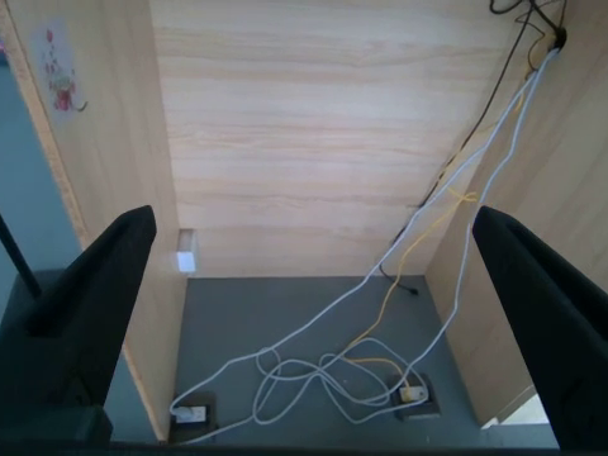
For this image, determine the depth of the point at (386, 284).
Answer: Roughly 130.2 cm.
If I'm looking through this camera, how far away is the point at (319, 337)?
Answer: It's about 116.3 cm away.
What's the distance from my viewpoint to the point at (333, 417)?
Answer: Around 103.8 cm.
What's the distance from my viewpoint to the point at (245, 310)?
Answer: The point at (245, 310) sits about 118.3 cm away.
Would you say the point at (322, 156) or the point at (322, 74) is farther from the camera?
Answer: I'd go with the point at (322, 156).
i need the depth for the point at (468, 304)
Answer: 112.2 cm, roughly.
